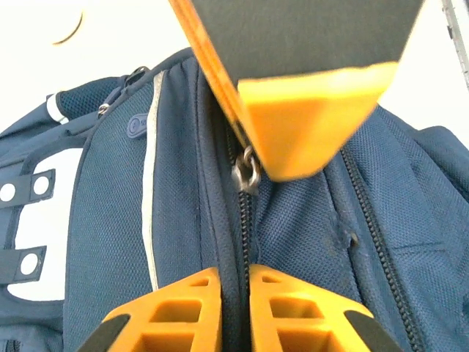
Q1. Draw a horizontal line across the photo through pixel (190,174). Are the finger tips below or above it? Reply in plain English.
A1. The finger tips appear below pixel (190,174) in the photo.

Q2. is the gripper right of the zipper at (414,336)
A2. no

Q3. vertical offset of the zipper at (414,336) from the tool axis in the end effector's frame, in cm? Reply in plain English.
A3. Move 1.3 centimeters down.

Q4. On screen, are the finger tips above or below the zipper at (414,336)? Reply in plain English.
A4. In the image, the finger tips are above the zipper at (414,336).

